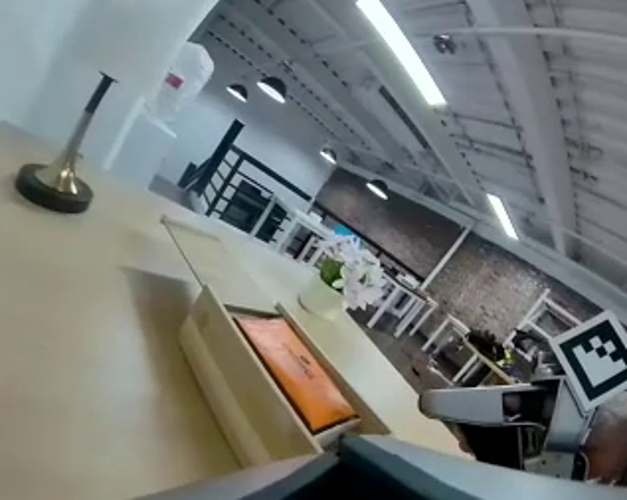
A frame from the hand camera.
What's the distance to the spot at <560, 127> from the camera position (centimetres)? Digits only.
225.7

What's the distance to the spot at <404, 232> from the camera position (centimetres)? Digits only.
521.2

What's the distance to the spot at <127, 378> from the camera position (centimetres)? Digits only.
23.6

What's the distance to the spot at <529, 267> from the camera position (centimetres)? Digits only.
406.2

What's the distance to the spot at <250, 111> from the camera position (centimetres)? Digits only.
544.7

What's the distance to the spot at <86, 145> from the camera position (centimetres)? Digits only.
85.1

